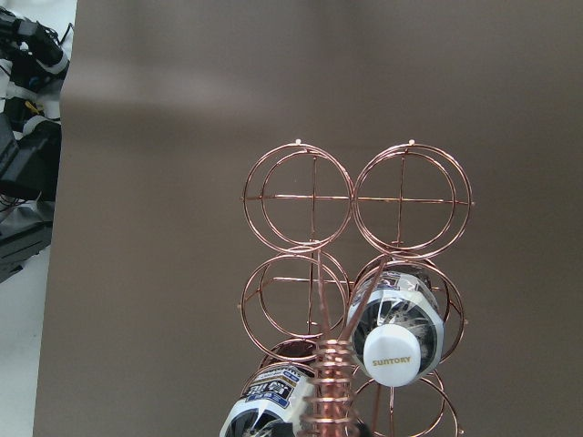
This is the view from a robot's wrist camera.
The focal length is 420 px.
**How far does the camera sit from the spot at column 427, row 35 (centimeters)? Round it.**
49 cm.

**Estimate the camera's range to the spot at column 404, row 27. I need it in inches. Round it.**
19 in.

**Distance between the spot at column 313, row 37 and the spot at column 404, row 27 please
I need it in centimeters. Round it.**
11 cm.

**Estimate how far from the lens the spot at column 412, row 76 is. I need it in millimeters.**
494 mm.

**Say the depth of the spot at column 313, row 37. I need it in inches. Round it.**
20 in.

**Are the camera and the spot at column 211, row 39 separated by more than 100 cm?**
No.

